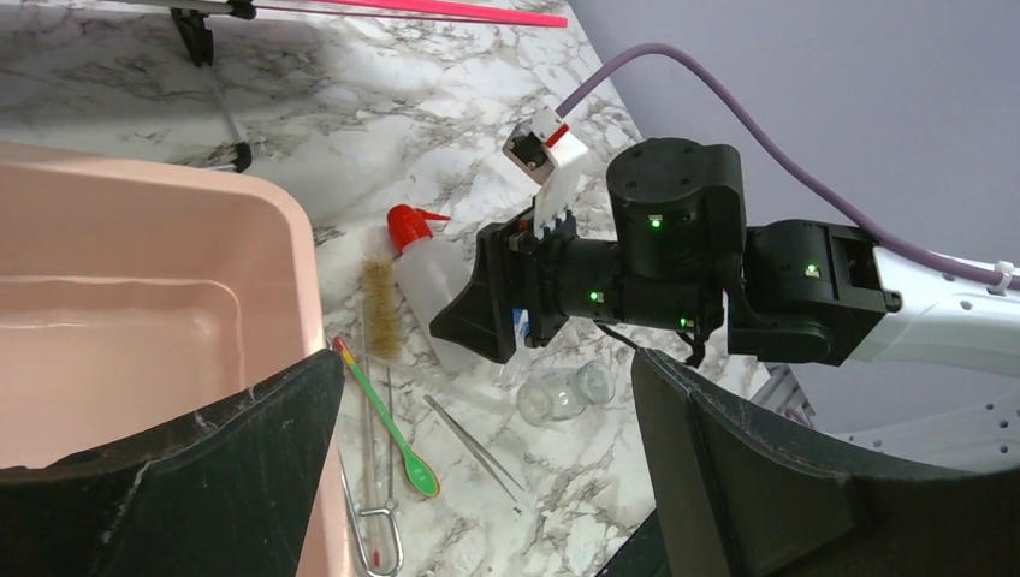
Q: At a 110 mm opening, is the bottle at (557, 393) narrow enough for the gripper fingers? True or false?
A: true
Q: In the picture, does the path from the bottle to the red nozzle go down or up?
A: up
